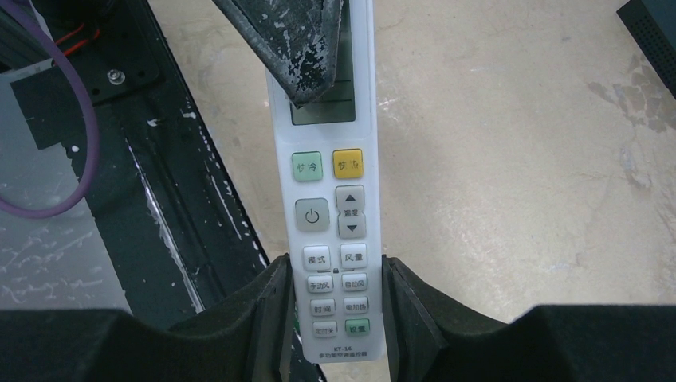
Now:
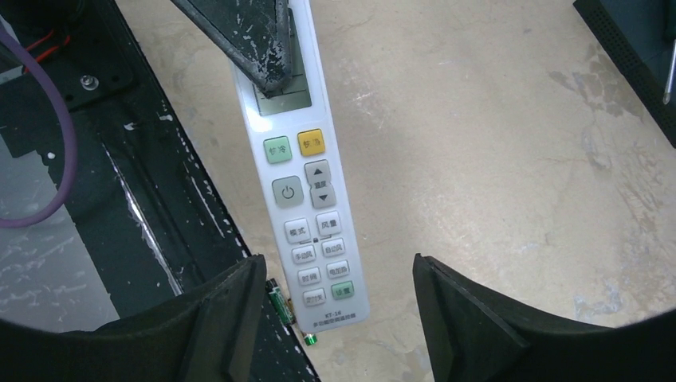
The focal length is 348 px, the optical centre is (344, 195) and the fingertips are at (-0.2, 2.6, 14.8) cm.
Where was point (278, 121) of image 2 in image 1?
[311, 133]
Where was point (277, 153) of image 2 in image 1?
[306, 170]
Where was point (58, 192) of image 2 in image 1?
[79, 185]
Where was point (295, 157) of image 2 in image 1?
[326, 178]
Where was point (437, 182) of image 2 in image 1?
[463, 194]
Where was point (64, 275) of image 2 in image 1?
[82, 270]
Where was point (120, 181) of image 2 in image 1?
[141, 178]
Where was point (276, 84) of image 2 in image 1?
[310, 94]
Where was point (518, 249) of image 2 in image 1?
[546, 268]
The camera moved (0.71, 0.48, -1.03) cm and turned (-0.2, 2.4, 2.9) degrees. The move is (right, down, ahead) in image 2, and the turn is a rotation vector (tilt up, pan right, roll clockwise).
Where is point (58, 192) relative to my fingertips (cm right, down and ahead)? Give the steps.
In image 1: (79, 185)
Lens distortion: small
Without the rotation = (79, 185) rotated by (0.2, -2.4, -2.9) degrees = (55, 198)
Disparity in y = 198 − 192 = 6 px, too small to triangulate
Depth ≈ 25.7 cm
Right of the camera ≈ -21.5 cm
Down from the camera ≈ -0.3 cm
Offset = (right, down, depth) − fingertips = (-21.5, -0.3, 25.7) − (-0.2, 2.6, 14.8) = (-21.3, -2.9, 10.9) cm
Between the fingers? no
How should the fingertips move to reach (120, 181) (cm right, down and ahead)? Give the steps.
In image 1: (141, 178)
Lens distortion: small
Without the rotation = (141, 178) rotated by (0.2, -2.4, -2.9) degrees = (120, 187)
Disparity in y = 187 − 181 = 6 px, too small to triangulate
Depth ≈ 29.6 cm
Right of the camera ≈ -19.3 cm
Down from the camera ≈ -1.2 cm
Offset = (right, down, depth) − fingertips = (-19.3, -1.2, 29.6) − (-0.2, 2.6, 14.8) = (-19.1, -3.8, 14.8) cm
Between the fingers? no
